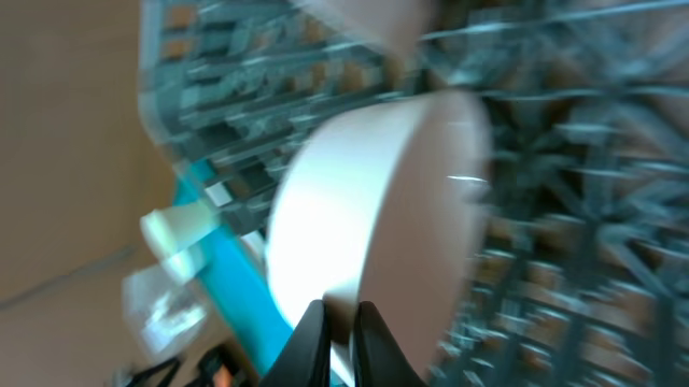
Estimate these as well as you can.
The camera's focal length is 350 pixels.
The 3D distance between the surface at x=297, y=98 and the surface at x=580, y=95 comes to 8.0 in.
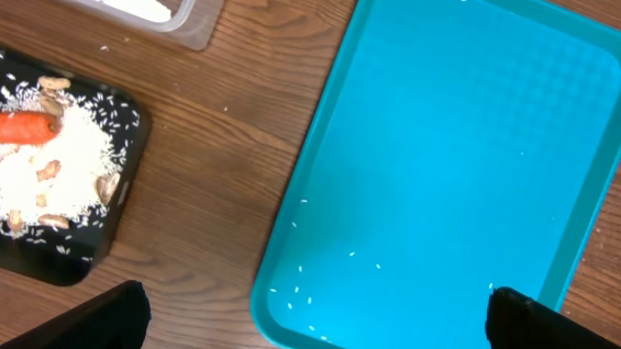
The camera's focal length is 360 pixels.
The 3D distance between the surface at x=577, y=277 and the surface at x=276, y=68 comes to 15.2 in.
